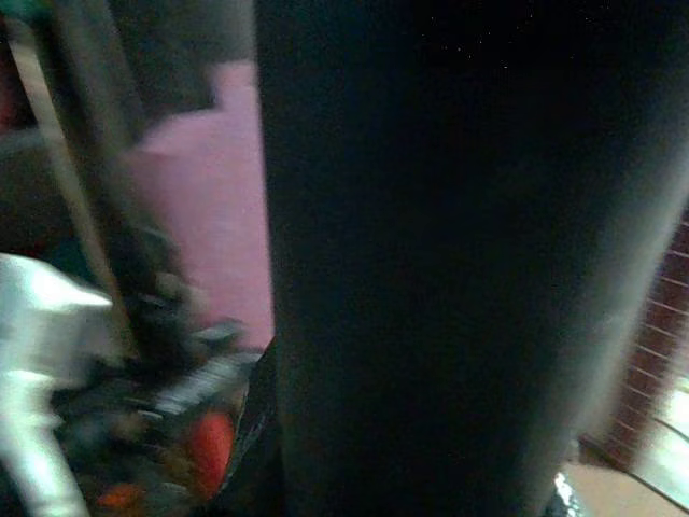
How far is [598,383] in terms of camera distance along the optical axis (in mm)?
62

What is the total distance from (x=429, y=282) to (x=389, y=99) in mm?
22

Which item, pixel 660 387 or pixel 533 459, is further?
pixel 660 387

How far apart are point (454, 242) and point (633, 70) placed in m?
0.03

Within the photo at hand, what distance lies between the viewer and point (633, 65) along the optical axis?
45mm

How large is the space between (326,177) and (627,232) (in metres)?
0.04

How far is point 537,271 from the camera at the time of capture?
0.05 m

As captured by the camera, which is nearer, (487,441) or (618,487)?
(487,441)

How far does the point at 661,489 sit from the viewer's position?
0.87 meters

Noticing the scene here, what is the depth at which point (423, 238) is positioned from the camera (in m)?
0.05

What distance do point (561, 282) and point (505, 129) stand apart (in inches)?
0.77

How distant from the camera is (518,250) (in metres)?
0.05

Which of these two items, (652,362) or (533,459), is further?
(652,362)

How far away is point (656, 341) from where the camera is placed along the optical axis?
768 millimetres

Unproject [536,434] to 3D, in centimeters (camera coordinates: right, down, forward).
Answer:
(2.6, 2.5, 6.0)

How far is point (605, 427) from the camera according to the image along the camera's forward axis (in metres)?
0.91

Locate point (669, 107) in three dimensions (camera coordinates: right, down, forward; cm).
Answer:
(3.4, -1.5, 4.7)

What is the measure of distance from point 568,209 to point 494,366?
0.84 inches

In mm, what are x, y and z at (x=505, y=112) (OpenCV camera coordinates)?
(18, -15, 48)

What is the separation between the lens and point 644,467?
0.88 m
